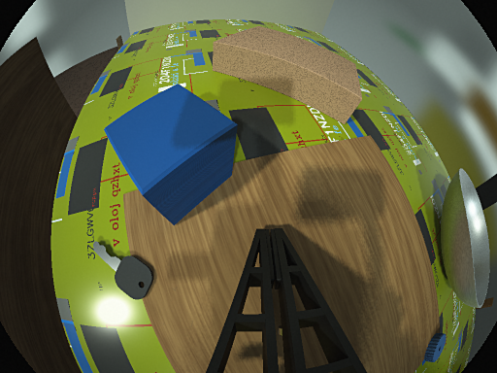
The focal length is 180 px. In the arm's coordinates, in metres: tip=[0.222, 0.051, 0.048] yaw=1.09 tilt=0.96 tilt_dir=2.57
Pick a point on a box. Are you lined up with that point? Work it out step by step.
Box: pixel (291, 69)
Going straight down, the gripper lands at: (266, 236)
Error right in the image ≈ 0.026 m
Error up in the image ≈ 0.150 m
Image right, in the arm's axes = (cos(yaw), sin(yaw)) = (cos(1.09), sin(1.09)) = (0.462, 0.887)
Image up, in the arm's axes = (-sin(yaw), cos(yaw)) = (-0.887, 0.462)
Move = error right × image right + error up × image up = 0.026 × (0.462, 0.887) + 0.150 × (-0.887, 0.462) = (-0.121, 0.092) m
Target = tip + move = (0.222, 0.051) + (-0.121, 0.092) = (0.101, 0.143) m
Length of the move = √((-0.121)² + 0.092²) = 0.152 m
Lined up (within 0.02 m)? 0.152 ≥ 0.02, so no
